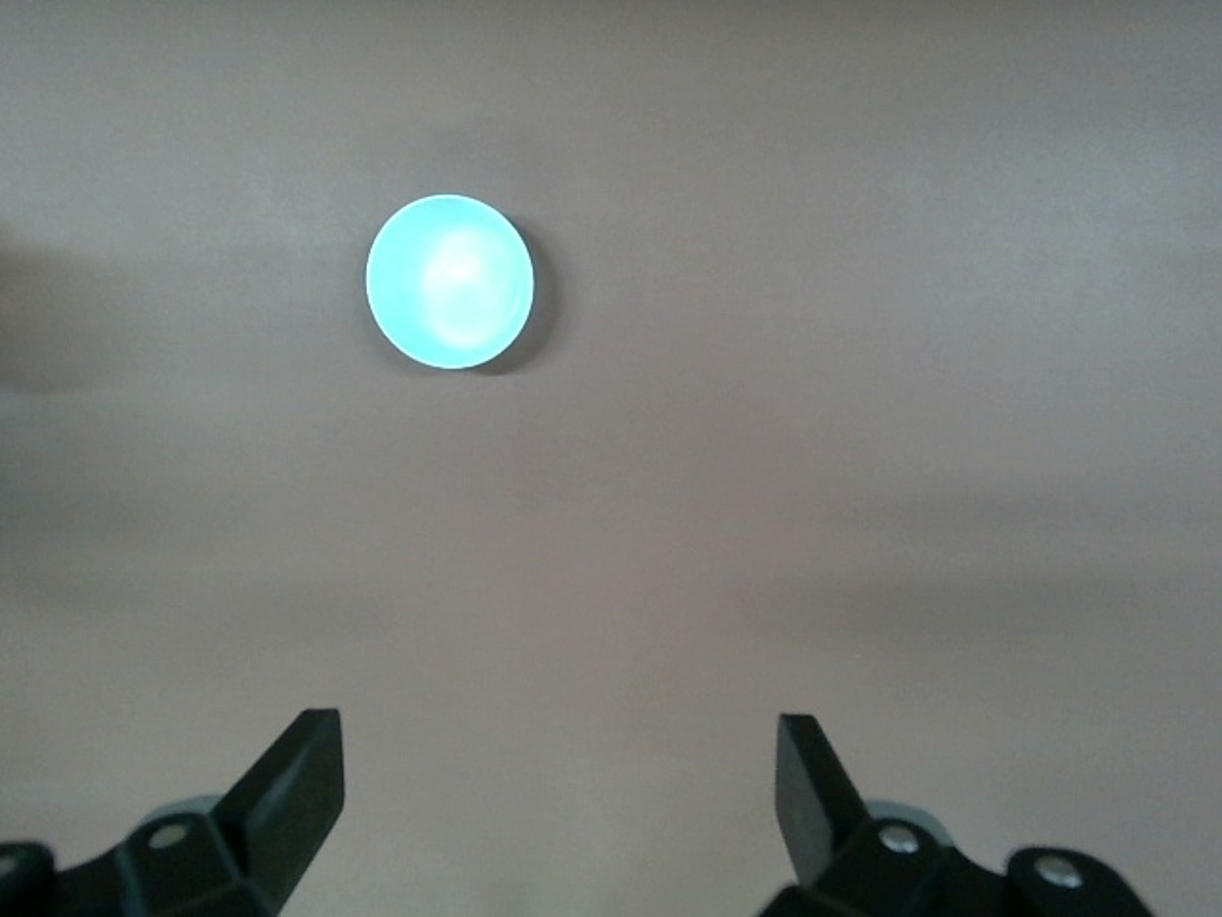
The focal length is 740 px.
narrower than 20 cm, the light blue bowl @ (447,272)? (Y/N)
Y
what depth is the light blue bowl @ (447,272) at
Its depth is about 55.1 cm.
